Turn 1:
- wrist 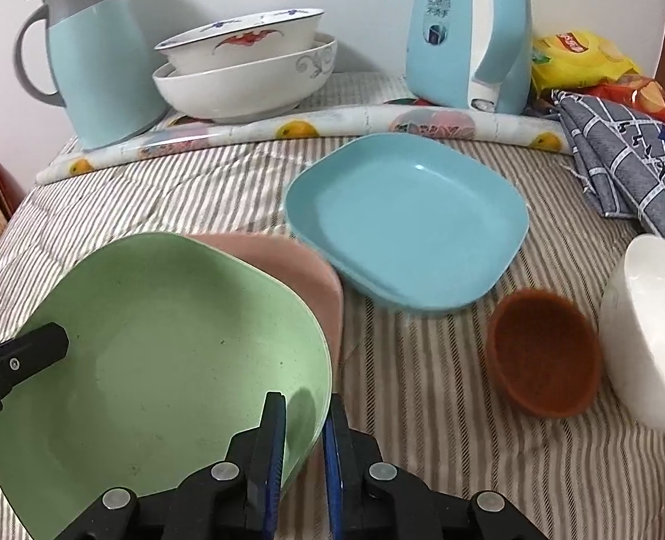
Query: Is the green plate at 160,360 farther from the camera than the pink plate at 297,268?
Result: No.
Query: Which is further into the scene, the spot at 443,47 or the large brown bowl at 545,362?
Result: The spot at 443,47.
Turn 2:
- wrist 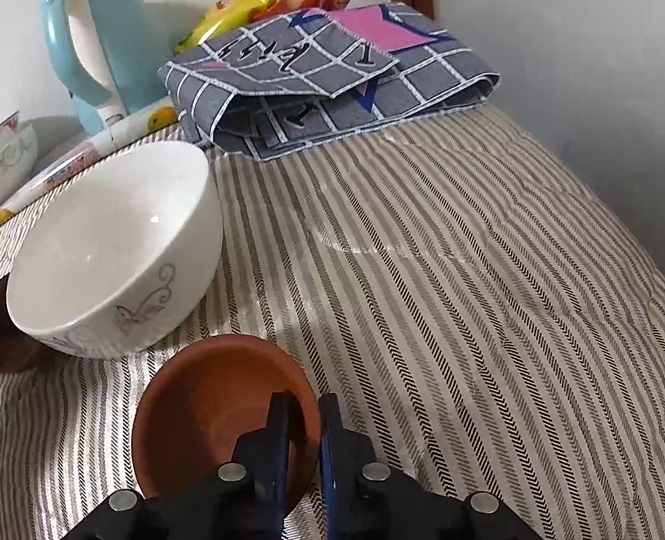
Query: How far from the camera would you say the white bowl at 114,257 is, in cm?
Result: 17.8 cm.
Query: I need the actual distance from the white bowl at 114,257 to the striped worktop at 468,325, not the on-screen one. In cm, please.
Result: 19.2 cm.
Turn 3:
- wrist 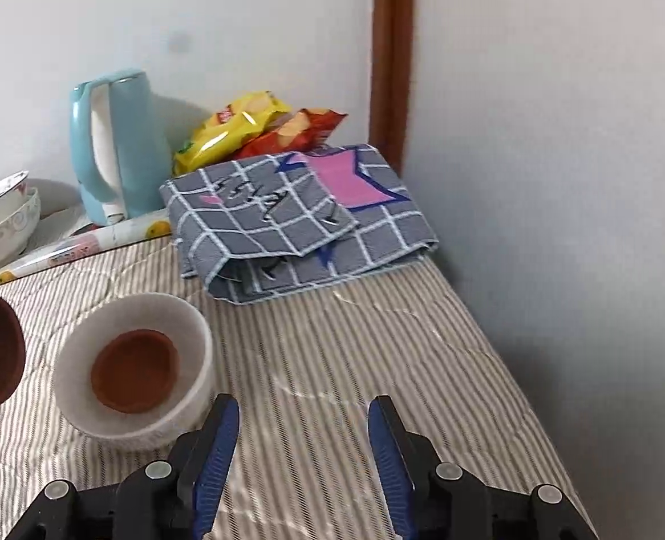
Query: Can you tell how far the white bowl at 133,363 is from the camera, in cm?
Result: 22.6 cm.
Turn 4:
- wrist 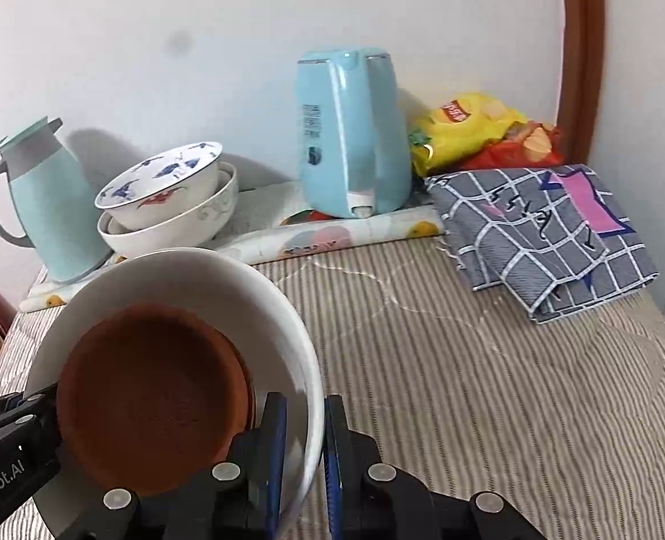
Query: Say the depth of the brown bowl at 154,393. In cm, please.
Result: 11.2 cm.
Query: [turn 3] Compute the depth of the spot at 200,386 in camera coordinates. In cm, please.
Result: 19.0 cm.
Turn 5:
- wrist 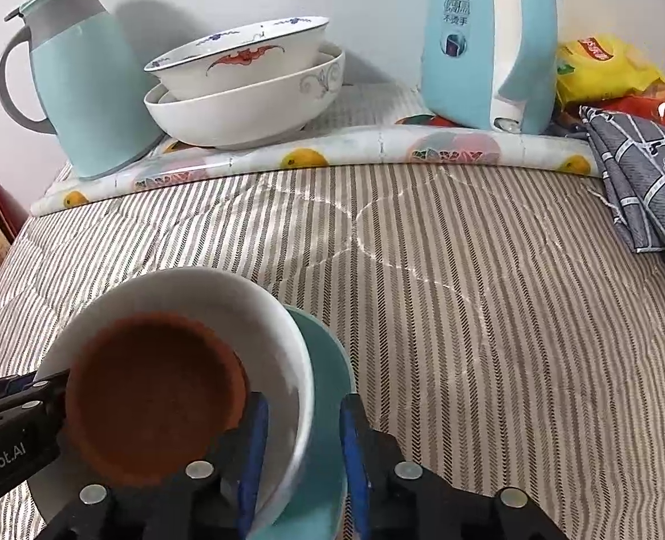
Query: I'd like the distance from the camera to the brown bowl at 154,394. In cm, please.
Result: 11.5 cm.
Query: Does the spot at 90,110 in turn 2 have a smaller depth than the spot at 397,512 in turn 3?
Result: No.
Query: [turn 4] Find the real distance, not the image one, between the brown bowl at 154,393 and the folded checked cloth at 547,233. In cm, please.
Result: 39.4 cm.
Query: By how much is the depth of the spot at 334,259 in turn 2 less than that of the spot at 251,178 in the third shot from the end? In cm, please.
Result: 20.5 cm.
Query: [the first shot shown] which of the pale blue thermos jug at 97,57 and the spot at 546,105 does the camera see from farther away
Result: The spot at 546,105.
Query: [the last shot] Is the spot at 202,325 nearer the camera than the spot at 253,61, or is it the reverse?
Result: The spot at 202,325.
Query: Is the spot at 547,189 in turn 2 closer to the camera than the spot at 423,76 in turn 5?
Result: Yes.
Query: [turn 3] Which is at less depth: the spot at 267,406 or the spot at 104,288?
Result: The spot at 267,406.
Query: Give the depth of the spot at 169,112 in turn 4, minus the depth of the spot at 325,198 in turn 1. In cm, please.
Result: 20.0 cm.
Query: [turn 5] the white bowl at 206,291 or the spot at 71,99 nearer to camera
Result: The white bowl at 206,291.
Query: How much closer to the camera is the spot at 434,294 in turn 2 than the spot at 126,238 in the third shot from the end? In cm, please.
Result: 21.9 cm.
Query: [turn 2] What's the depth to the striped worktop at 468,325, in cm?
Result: 14.5 cm.
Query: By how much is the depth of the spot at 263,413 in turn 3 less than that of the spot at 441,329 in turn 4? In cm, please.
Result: 7.2 cm.
